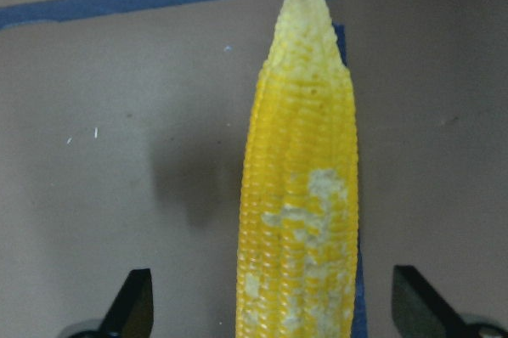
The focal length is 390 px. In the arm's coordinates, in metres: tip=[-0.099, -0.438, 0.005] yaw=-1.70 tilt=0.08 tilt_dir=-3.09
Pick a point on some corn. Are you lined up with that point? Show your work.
Corn: at (297, 235)
Where the gripper would land: (269, 276)
Gap right in the picture ~ 0.009 m
Gap up in the picture ~ 0.025 m
Picture right, in the arm's axes = (cos(yaw), sin(yaw)) = (cos(-1.70), sin(-1.70)) = (-0.129, -0.992)
Picture up, in the arm's axes = (-sin(yaw), cos(yaw)) = (0.992, -0.129)
Move = gap right * picture right + gap up * picture up = 0.009 * (-0.129, -0.992) + 0.025 * (0.992, -0.129) = (0.024, -0.012) m
Goal = tip + move = (-0.099, -0.438) + (0.024, -0.012) = (-0.075, -0.450) m
Length of the move = sqrt(0.024**2 + (-0.012)**2) = 0.027 m
Lined up (within 0.02 m)? 0.027 >= 0.02, so no
